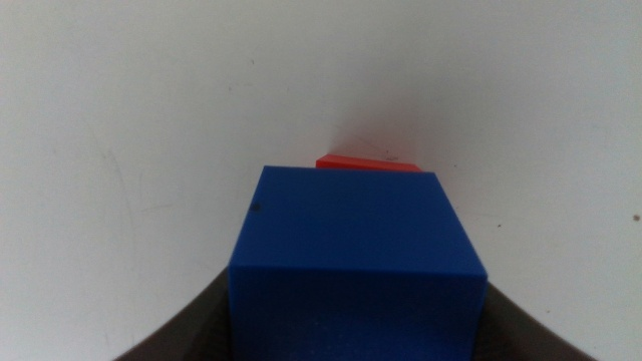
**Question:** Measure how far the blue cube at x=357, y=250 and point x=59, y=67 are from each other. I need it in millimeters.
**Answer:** 230 mm

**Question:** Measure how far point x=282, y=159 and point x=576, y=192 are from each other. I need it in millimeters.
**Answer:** 156 mm

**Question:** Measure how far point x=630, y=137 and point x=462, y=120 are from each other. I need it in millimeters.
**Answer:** 85 mm

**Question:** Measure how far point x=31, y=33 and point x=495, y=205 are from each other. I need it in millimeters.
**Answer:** 274 mm

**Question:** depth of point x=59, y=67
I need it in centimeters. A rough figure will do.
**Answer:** 26 cm

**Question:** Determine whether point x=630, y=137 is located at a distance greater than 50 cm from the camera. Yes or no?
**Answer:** No

